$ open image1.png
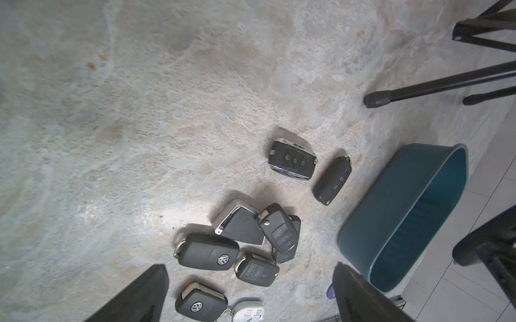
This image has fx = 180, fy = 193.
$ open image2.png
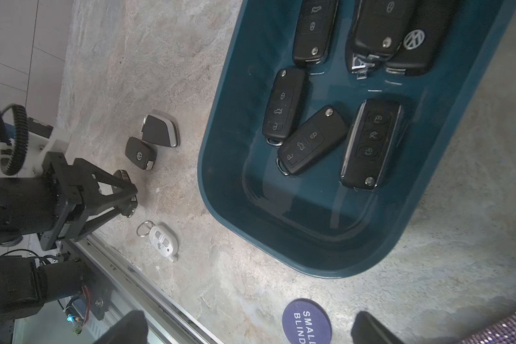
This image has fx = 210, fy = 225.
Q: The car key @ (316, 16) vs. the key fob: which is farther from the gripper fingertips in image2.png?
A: The car key.
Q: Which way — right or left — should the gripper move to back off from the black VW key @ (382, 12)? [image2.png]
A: Left.
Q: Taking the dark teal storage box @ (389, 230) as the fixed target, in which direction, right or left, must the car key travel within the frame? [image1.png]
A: Right.
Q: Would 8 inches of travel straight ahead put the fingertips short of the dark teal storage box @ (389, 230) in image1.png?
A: No.
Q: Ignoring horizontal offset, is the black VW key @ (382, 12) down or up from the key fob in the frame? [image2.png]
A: Up.
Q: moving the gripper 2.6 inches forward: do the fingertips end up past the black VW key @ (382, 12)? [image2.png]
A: No.
